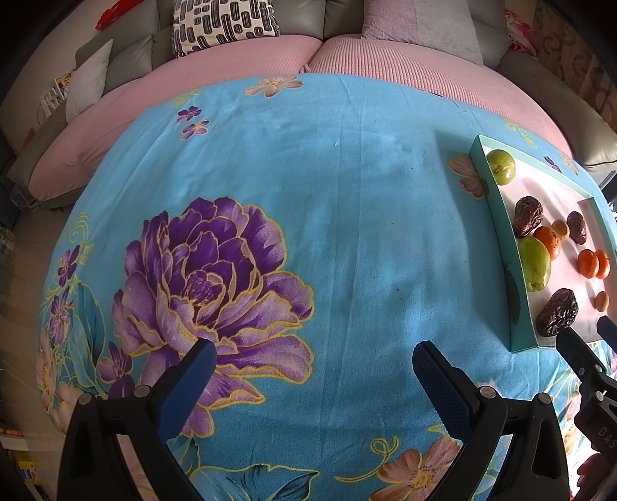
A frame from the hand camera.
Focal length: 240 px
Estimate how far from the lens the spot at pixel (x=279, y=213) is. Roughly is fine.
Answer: 18 centimeters
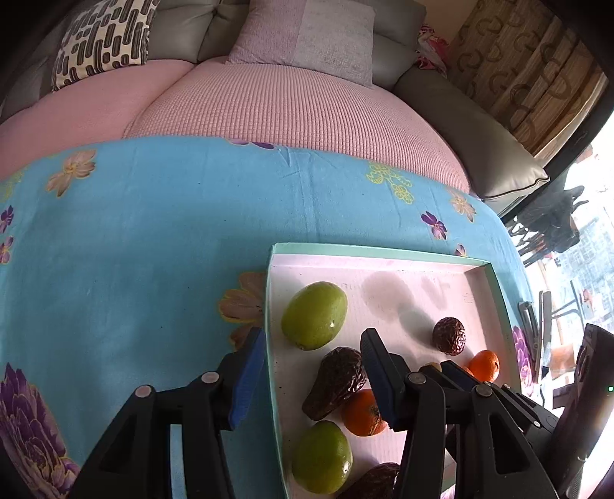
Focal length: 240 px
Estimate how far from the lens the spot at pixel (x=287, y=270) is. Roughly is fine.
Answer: 19 centimeters
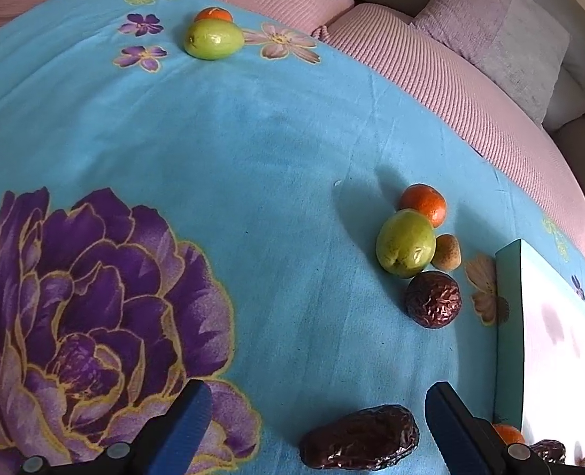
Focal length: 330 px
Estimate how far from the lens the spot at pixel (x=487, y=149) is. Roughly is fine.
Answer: 42 centimeters
